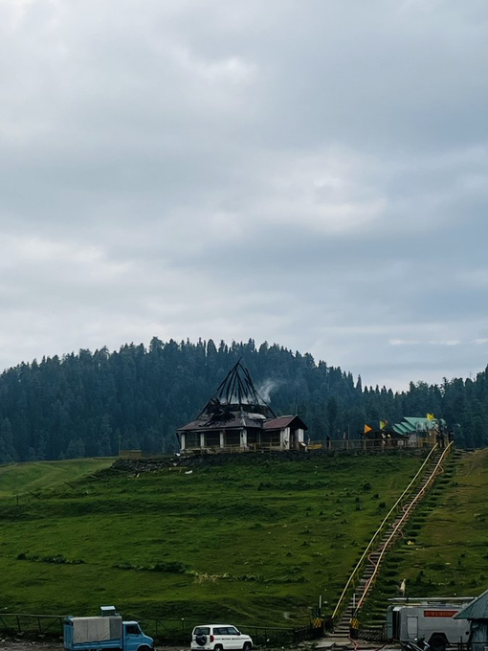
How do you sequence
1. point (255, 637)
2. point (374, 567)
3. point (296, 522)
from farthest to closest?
1. point (296, 522)
2. point (374, 567)
3. point (255, 637)

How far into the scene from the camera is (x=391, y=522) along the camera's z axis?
250ft

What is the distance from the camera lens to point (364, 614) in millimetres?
56188

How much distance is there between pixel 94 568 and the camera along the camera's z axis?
6869 cm

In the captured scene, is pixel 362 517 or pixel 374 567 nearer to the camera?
pixel 374 567

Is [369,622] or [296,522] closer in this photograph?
[369,622]

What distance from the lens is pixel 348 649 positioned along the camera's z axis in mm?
48438

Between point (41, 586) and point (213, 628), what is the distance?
20.2m

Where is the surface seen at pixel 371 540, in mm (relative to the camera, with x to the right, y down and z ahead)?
(8978, 15098, 70375)

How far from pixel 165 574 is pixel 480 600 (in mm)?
29681

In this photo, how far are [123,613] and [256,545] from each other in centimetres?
1780

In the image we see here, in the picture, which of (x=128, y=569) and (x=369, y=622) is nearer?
(x=369, y=622)

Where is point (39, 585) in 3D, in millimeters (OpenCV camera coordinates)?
(-13363, 16994, 65500)

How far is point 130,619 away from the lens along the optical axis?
54.8m

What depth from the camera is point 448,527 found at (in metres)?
75.1

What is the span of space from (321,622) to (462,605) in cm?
784

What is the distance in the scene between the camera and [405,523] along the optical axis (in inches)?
2980

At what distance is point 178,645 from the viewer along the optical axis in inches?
2050

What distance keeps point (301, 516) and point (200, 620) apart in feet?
87.1

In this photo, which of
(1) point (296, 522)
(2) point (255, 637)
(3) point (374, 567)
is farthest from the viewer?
(1) point (296, 522)

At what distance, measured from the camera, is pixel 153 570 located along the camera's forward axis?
219ft

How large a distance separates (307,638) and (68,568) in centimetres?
2354

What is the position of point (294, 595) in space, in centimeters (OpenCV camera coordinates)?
(296, 1592, 5897)
